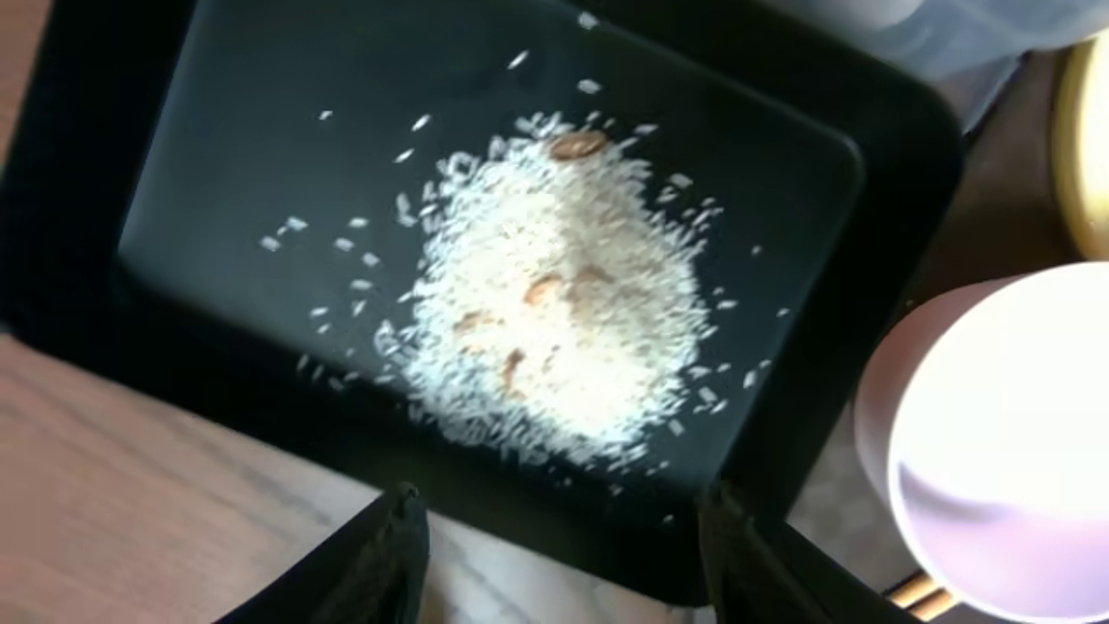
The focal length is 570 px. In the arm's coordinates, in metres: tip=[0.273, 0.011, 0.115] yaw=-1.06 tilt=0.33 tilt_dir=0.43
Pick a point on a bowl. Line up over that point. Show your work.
Bowl: at (1014, 434)
Going straight down, the gripper lands at: (548, 364)
Gap right in the image ≈ 0.188 m
Gap up in the image ≈ -0.029 m
Image right, in the arm's axes = (cos(yaw), sin(yaw)) = (cos(-1.06), sin(-1.06)) = (0.489, -0.872)
Image up, in the arm's axes = (-sin(yaw), cos(yaw)) = (0.872, 0.489)
Move = gap right · image right + gap up · image up = 0.188 · (0.489, -0.872) + (-0.029) · (0.872, 0.489) = (0.067, -0.178) m
New position = tip + move = (0.273, 0.011) + (0.067, -0.178) = (0.340, -0.167) m
Length of the move = √(0.067² + (-0.178)²) = 0.190 m
Lined up before moving (within 0.02 m)? 0.190 ≥ 0.02, so no
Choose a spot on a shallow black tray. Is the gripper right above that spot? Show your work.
Shallow black tray: at (260, 104)
Going straight down, the gripper lands at: (548, 364)
Gap right in the image ≈ -0.105 m
Gap up in the image ≈ 0.095 m
Image right, in the arm's axes = (cos(yaw), sin(yaw)) = (cos(-1.06), sin(-1.06)) = (0.489, -0.872)
Image up, in the arm's axes = (-sin(yaw), cos(yaw)) = (0.872, 0.489)
Move = gap right · image right + gap up · image up = -0.105 · (0.489, -0.872) + 0.095 · (0.872, 0.489) = (0.031, 0.138) m
New position = tip + move = (0.273, 0.011) + (0.031, 0.138) = (0.304, 0.149) m
Length of the move = √(0.031² + 0.138²) = 0.141 m
Lined up (within 0.02 m)? 0.141 ≥ 0.02, so no
